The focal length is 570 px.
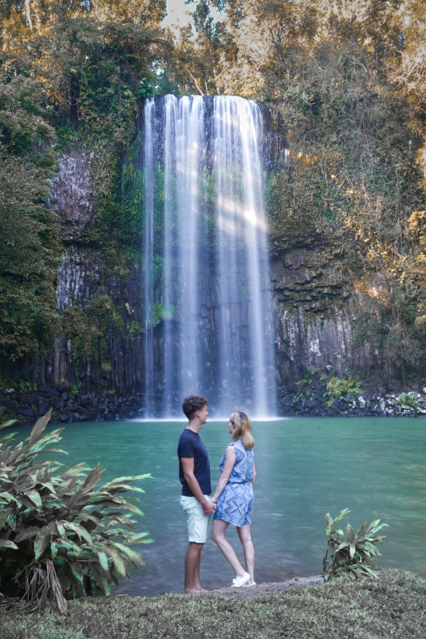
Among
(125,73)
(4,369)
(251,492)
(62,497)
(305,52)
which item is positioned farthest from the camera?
(305,52)

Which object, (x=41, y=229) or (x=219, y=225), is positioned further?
(x=219, y=225)

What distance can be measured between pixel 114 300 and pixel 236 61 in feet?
63.8

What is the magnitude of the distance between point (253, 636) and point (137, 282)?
20934 millimetres

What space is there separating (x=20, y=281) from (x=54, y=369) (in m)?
4.39

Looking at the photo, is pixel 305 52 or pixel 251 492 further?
pixel 305 52

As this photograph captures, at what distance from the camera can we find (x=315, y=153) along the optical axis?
83.5 feet

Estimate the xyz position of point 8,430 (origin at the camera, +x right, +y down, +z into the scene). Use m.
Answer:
(-5.82, 3.17, 16.02)

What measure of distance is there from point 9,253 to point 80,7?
22802mm

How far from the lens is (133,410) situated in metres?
21.5

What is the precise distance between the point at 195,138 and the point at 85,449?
15.3 meters

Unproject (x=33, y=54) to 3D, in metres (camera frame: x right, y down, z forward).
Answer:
(-7.29, -10.74, 23.36)

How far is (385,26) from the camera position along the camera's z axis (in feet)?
97.0

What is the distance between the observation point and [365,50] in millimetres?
28241

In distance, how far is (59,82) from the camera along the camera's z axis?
75.5 feet

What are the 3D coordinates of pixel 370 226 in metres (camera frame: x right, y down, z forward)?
(6.57, -3.86, 24.25)

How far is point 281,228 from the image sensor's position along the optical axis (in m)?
24.6

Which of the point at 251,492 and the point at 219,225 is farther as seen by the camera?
the point at 219,225

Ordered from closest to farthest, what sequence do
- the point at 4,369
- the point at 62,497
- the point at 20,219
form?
1. the point at 62,497
2. the point at 20,219
3. the point at 4,369

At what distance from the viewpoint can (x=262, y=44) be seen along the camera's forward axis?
32.2 meters

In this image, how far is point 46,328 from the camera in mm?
20170

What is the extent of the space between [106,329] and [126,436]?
7386 millimetres

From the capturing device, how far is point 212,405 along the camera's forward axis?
22.8 metres
